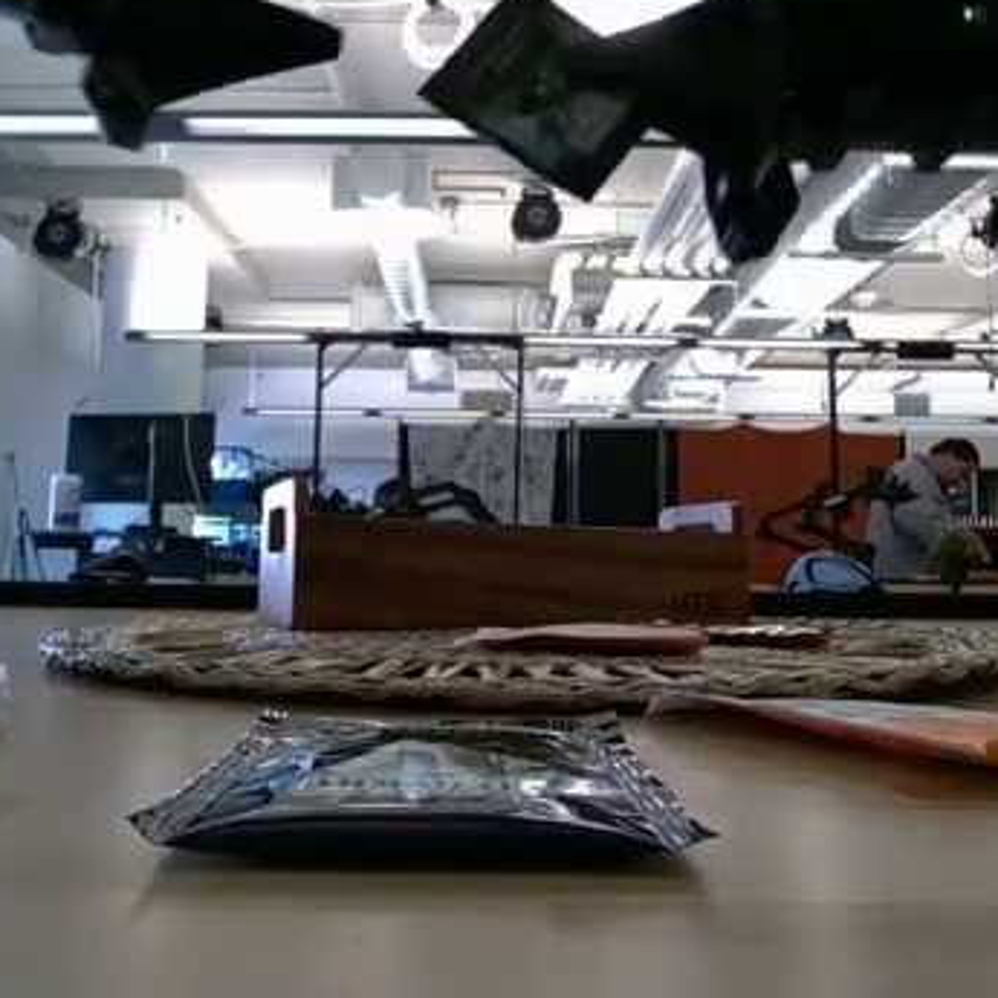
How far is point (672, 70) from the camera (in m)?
0.33
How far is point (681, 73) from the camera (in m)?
0.33
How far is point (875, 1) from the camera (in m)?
0.28
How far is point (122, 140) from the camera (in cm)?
39.0
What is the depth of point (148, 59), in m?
0.34
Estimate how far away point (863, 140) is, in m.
0.35
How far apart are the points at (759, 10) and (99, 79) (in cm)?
24.3
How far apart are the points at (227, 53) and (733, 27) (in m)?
0.18
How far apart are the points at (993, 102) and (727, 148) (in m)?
0.09
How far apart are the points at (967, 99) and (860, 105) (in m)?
0.04
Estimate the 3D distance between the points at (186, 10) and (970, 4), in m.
0.28
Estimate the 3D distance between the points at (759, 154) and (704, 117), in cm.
5.4
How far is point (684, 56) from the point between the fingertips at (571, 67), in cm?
4.1
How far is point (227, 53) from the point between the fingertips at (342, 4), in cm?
4.7
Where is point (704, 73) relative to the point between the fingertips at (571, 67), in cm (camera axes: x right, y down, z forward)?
4.4, 1.1, -2.1
